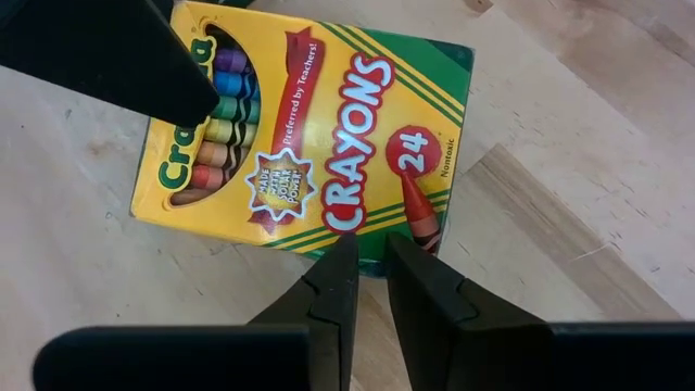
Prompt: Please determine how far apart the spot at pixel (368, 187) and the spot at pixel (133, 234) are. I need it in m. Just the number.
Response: 0.093

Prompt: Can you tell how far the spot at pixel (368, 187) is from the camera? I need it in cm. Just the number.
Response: 10.9

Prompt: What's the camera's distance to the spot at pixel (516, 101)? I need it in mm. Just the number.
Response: 140

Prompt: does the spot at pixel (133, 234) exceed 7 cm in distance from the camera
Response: Yep

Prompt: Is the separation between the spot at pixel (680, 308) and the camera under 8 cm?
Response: Nope

